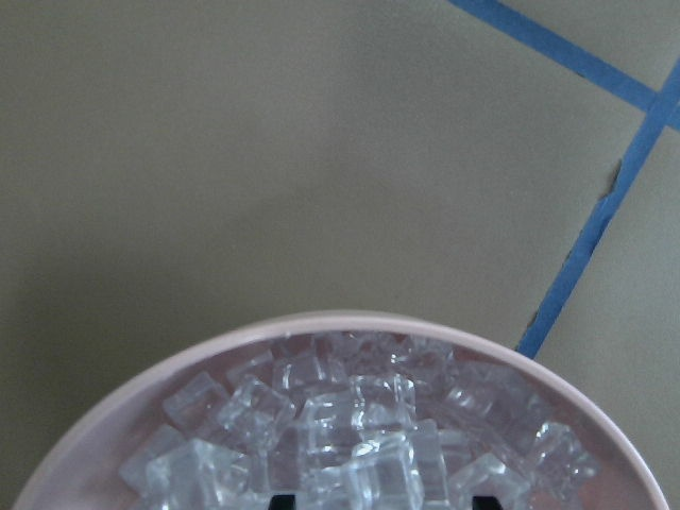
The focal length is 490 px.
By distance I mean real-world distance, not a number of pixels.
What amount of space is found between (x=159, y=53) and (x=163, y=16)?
0.60 inches

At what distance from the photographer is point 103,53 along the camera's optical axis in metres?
0.207

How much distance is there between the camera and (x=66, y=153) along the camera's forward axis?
0.212 meters

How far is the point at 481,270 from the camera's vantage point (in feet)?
0.743

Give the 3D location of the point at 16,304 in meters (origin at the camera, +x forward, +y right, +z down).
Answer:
(0.219, -0.145, 0.023)

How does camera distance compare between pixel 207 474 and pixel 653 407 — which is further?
pixel 653 407

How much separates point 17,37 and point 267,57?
0.342 ft

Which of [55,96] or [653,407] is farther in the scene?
[653,407]

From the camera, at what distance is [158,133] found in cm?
21.2

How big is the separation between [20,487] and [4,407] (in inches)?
1.57

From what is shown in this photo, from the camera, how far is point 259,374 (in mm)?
175

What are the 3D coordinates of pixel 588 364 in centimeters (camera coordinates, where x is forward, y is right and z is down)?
(23.5, 11.8, 5.4)

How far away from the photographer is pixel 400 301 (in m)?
0.227

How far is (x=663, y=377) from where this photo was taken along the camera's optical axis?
0.238 metres

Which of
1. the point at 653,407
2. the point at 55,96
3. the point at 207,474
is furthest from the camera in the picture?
the point at 653,407

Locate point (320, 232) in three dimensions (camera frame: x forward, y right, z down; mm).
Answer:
(221, -9, -10)

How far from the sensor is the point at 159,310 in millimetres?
223

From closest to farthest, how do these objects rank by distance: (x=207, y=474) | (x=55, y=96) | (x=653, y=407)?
(x=207, y=474) < (x=55, y=96) < (x=653, y=407)

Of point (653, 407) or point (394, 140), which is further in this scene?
point (653, 407)

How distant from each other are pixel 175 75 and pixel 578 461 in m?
0.211

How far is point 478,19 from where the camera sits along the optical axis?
8.33 inches

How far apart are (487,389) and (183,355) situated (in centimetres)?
9.8

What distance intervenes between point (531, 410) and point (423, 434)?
37 millimetres
